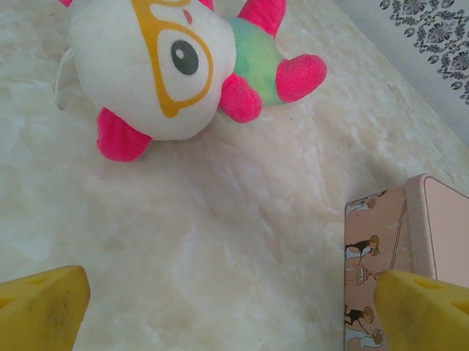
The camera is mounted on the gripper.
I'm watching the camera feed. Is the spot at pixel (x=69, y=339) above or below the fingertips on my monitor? The spot at pixel (x=69, y=339) appears below the fingertips in the photo.
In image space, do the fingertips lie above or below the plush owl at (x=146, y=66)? The fingertips appear below the plush owl at (x=146, y=66) in the shot.
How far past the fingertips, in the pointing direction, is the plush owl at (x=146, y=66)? Still 0.112 metres.
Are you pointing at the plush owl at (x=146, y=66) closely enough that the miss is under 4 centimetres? Nope
